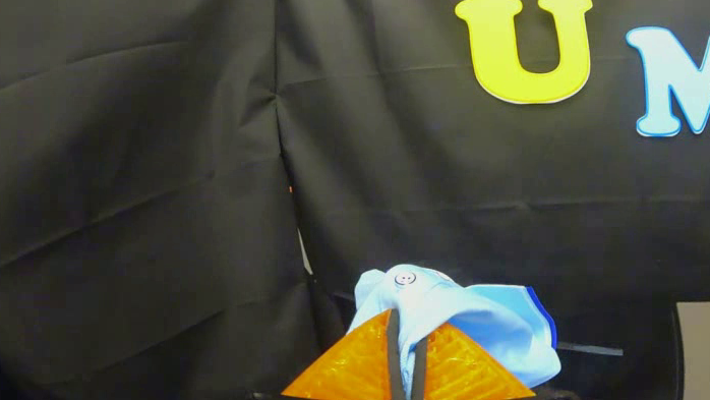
Judging by eye, point (171, 195) is 64.8 centimetres from the camera.
Comparing point (350, 389) and point (319, 308), the smaller distance from the camera belongs to point (350, 389).
The distance from the camera to point (226, 179) comes out to 74.2 centimetres.
Point (541, 62) sits 59.8 centimetres from the camera.
The distance from the camera to point (321, 372) is 9.6 centimetres.
The estimated depth of point (230, 48) from the camera is 69.6 centimetres.
